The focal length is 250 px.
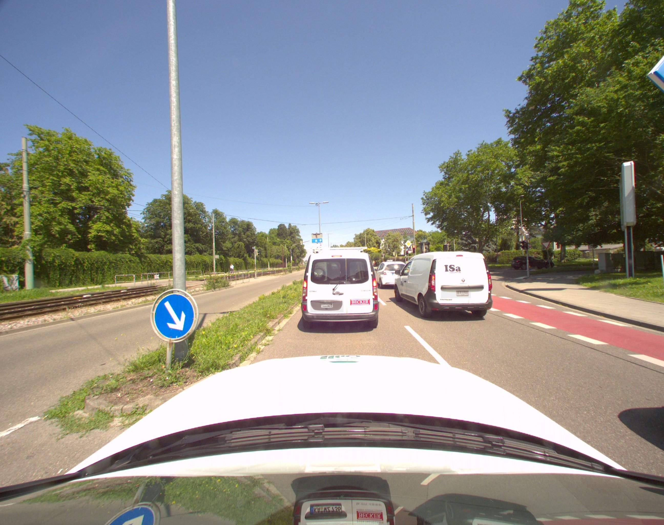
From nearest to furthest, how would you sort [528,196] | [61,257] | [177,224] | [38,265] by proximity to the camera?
[38,265], [61,257], [528,196], [177,224]

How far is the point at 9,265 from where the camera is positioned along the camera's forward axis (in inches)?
644

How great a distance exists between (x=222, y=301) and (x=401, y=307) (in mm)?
7548

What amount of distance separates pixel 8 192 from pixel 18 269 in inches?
757

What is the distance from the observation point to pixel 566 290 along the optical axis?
34.5 ft

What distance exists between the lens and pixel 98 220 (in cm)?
2385

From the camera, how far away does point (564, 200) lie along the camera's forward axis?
17.2 m

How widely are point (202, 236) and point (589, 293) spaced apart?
50437 mm

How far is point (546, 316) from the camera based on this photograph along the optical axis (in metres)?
6.55

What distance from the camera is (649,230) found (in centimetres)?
1720

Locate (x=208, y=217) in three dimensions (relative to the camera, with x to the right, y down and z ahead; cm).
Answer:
(-2259, -754, 4381)

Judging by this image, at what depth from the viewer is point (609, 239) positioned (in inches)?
732

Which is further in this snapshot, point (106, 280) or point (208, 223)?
point (208, 223)

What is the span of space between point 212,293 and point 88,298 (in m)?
6.65

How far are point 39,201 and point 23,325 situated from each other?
23.4 metres

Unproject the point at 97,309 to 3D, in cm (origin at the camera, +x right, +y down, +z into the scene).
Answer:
(-961, 191, 998)

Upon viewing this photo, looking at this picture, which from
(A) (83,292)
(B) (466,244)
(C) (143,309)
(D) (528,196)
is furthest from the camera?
(B) (466,244)

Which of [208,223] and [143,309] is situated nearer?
[143,309]

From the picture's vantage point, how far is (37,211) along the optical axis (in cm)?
2007

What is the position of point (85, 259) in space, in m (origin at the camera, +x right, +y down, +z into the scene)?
(-21.49, -0.17, 21.23)

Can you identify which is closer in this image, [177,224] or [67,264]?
[67,264]

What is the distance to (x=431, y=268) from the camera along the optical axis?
6404 millimetres

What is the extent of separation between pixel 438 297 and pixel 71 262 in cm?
2761
